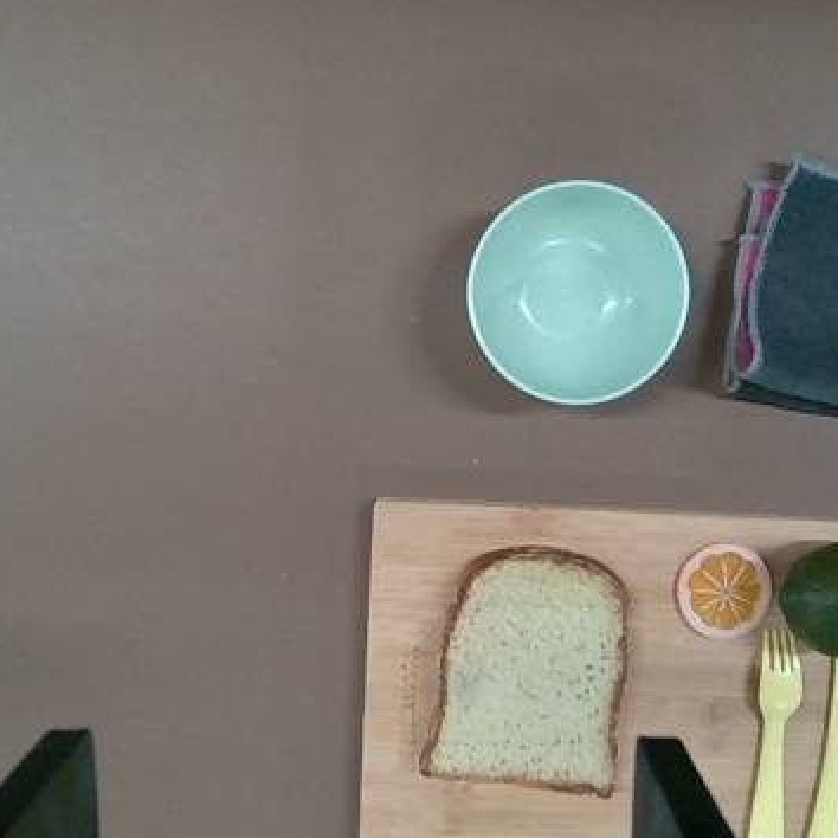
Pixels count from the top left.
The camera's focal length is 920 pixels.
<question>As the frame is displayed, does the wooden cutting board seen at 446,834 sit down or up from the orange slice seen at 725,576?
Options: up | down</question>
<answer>down</answer>
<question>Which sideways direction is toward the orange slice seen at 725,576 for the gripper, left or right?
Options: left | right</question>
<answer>right</answer>
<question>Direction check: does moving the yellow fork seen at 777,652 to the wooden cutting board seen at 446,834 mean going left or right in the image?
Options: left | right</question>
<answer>left</answer>
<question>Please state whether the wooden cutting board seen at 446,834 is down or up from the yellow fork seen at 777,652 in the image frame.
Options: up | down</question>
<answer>down</answer>
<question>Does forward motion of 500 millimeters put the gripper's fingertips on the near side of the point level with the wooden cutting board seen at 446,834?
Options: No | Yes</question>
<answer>No</answer>
